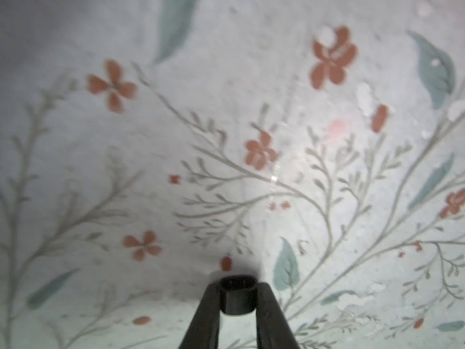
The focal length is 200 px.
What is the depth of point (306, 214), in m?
0.089
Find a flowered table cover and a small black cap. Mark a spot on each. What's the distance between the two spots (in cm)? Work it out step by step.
Flowered table cover: at (124, 157), depth ≈ 7.0 cm
Small black cap: at (237, 302), depth ≈ 8.7 cm
Offset in the image plane ≈ 6.8 cm
Depth offset = 8.7 - 7.0 = 1.7 cm
Straight-line distance = √(offset in the image plane² + depth offset²) = √(6.8² + 1.7²) = 7.0 cm
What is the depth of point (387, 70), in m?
0.073
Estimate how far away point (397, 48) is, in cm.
7.1
